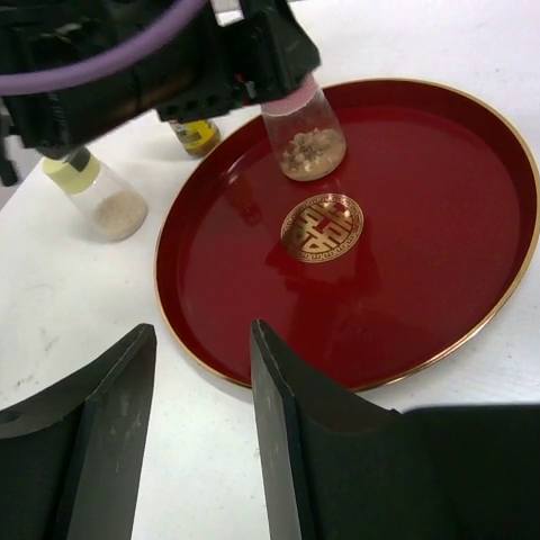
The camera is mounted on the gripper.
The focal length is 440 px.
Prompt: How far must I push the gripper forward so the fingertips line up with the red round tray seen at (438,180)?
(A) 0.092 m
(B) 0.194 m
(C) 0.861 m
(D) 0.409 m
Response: (B) 0.194 m

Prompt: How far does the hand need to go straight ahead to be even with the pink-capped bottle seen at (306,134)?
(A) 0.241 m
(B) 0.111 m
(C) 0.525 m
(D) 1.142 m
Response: (A) 0.241 m

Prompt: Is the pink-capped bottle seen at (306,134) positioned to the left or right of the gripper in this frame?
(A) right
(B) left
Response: (A) right

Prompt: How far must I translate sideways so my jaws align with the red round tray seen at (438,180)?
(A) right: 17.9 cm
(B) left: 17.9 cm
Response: (A) right: 17.9 cm

